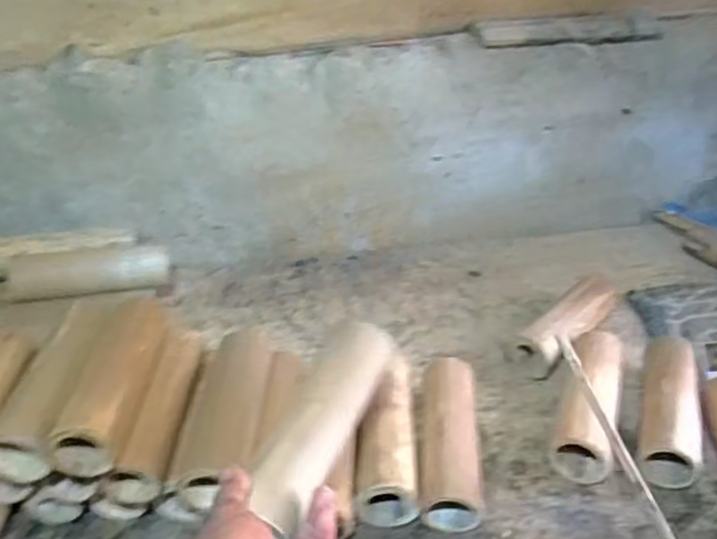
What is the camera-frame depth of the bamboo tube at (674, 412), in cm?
72.4
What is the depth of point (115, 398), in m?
0.606
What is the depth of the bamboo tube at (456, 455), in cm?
68.3
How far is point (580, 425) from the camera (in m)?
0.698
